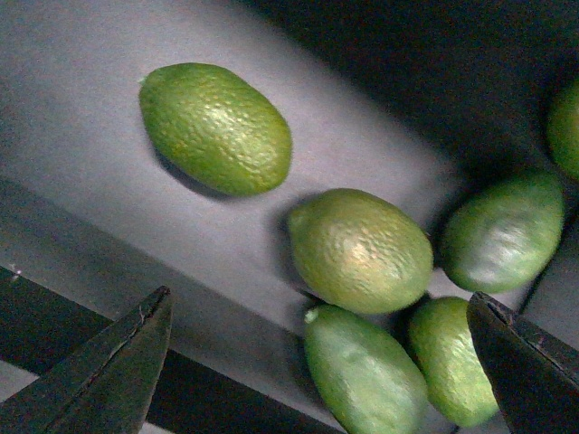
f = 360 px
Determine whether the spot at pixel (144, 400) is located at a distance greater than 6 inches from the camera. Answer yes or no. No.
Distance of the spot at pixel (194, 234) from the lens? 8.4 inches.
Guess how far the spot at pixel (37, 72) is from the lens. 7.2 inches.
